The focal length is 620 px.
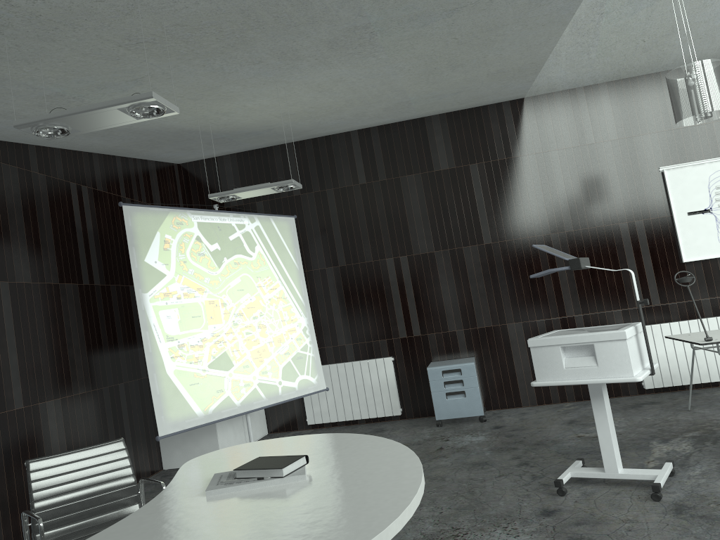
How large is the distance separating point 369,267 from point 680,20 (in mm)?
3839

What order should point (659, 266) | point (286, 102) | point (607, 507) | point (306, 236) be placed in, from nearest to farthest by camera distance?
point (607, 507) → point (286, 102) → point (659, 266) → point (306, 236)

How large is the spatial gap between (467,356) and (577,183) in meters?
2.16

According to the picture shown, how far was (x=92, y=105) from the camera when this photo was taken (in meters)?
2.39

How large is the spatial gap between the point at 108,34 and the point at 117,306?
332 cm

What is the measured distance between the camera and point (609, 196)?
6.47 meters

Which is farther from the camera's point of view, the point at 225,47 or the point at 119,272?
the point at 119,272

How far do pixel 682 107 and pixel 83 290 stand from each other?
4811 mm

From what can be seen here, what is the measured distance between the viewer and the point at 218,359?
17.1ft

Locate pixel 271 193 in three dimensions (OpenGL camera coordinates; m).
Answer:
(-0.61, 0.53, -4.30)

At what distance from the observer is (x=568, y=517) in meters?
3.33

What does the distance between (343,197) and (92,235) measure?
107 inches

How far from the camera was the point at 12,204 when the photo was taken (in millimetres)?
4543

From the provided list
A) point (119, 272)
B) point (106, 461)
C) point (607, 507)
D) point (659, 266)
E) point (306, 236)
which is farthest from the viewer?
point (306, 236)

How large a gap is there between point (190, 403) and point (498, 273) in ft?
11.3

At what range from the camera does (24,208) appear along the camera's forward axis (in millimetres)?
4665

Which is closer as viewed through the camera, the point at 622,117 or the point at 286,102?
the point at 286,102

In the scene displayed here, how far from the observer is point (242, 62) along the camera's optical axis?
11.8 ft

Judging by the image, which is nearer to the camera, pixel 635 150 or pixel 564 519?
pixel 564 519

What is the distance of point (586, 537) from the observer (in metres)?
3.03

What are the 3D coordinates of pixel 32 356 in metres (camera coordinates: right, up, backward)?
(-2.35, -0.62, -4.47)

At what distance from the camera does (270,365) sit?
18.7ft

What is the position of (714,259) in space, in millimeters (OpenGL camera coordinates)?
(3550, 102, -6240)
